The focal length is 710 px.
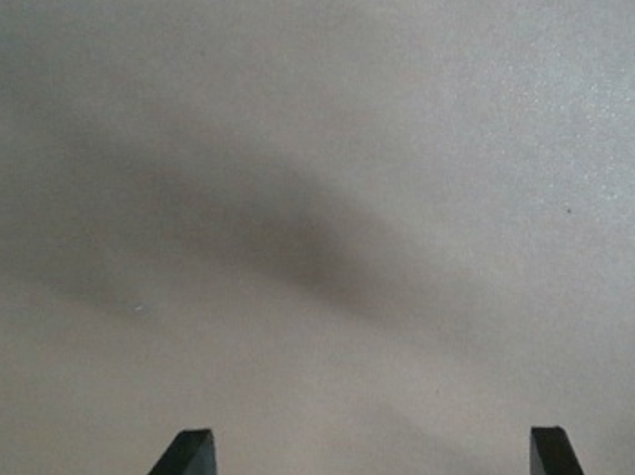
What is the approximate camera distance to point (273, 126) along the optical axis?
22.6 centimetres

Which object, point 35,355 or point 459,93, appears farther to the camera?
point 35,355

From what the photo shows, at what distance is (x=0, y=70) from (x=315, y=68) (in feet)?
0.316

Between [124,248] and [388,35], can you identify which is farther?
[124,248]

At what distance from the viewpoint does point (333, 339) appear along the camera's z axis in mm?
242

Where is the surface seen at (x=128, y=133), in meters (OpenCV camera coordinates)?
(-0.059, -0.033, 0.230)

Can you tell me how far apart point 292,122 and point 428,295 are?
73 millimetres

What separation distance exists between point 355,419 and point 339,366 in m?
0.020

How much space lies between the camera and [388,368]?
0.799ft

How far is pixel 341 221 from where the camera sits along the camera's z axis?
232mm

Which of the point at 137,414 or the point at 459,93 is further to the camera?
the point at 137,414

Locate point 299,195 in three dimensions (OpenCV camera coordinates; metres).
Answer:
(-0.005, -0.014, 0.231)

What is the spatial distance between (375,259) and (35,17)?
0.423 feet

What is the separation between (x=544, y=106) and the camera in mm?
218

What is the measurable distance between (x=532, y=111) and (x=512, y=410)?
0.342 ft

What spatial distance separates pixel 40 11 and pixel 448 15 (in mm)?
125

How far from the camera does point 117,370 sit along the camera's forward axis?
0.251 metres

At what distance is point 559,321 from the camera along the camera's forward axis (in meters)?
0.235

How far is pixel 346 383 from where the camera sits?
246 millimetres

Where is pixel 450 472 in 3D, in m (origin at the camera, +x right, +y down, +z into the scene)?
(0.047, 0.084, 0.252)

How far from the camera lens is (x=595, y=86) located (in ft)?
0.707
